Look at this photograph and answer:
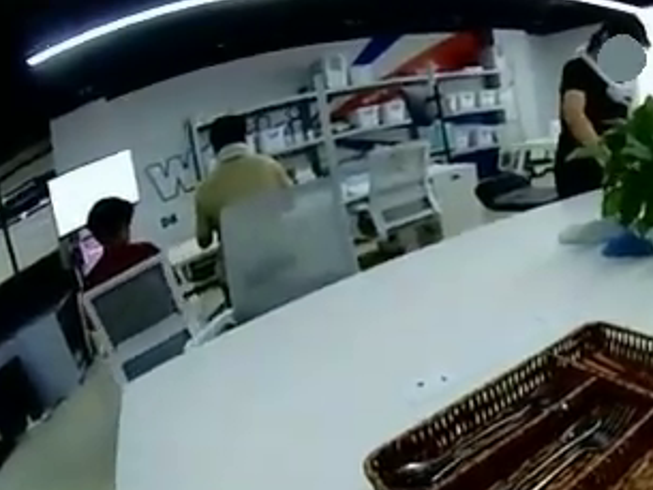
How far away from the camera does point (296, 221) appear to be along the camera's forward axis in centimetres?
153.8

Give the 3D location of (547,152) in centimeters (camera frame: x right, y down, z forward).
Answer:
(239.3, -112.2, 459.9)

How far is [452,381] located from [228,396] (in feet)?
1.289

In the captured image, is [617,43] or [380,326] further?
[617,43]

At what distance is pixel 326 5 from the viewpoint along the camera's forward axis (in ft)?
14.839

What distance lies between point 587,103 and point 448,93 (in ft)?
14.064

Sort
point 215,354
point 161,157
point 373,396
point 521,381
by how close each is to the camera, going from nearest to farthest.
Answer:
point 521,381 < point 373,396 < point 215,354 < point 161,157

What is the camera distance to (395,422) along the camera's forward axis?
0.514m

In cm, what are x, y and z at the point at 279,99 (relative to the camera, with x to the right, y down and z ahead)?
(-64.8, -167.0, 507.7)

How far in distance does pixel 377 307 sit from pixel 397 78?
4.881m

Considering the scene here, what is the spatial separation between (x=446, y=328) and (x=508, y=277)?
0.771ft

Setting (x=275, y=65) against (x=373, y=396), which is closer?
(x=373, y=396)

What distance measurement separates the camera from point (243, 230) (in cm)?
154.6

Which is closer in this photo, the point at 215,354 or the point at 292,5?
the point at 215,354

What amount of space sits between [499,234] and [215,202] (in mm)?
1495

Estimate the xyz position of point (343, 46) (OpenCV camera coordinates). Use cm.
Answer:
(1.9, -240.1, 514.7)

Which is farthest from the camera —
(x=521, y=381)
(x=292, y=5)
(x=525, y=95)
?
(x=525, y=95)

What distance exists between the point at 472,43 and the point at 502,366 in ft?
19.473

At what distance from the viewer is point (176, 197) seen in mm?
4842

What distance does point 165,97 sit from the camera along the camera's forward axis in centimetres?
469.6

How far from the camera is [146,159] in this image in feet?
15.401

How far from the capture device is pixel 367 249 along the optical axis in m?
3.185

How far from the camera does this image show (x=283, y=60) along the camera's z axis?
5011 mm
